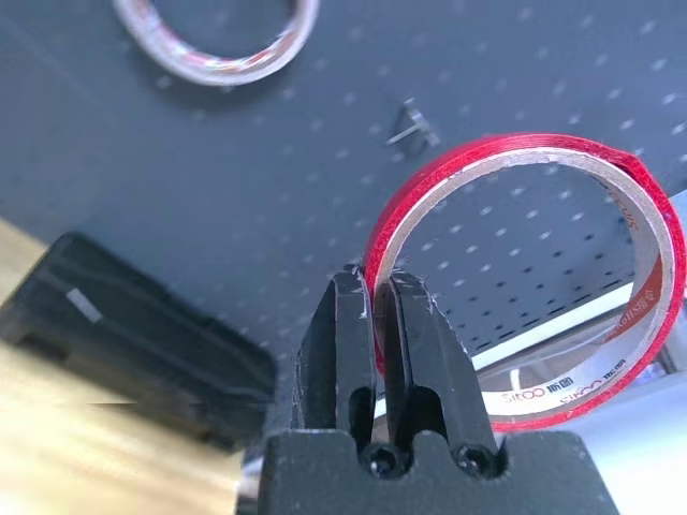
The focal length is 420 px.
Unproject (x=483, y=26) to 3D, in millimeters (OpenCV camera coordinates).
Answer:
(80, -126, 233)

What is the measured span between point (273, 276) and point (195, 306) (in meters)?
0.070

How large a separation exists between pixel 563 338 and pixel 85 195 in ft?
1.345

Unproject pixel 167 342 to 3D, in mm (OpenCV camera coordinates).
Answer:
(-121, 62, 301)

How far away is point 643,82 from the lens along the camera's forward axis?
25.6 cm

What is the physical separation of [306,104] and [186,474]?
0.263 metres

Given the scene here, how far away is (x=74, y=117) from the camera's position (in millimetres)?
250

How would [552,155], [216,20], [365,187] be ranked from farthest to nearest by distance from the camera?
[365,187]
[216,20]
[552,155]

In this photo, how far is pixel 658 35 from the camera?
0.789 ft

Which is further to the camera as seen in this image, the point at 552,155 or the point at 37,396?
the point at 37,396

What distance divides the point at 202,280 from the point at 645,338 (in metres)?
0.281

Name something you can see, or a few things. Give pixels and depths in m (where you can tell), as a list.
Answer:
- pegboard (558,64): 0.248 m
- bare hook (415,123): 0.265 m
- red tape ring (526,279)

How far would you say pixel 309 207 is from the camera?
295 mm

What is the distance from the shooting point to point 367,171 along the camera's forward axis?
281 millimetres

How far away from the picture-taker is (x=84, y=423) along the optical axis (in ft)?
0.865

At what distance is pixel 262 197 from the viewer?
288 mm

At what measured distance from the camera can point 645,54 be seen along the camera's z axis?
0.246 metres

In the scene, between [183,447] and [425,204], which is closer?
[425,204]
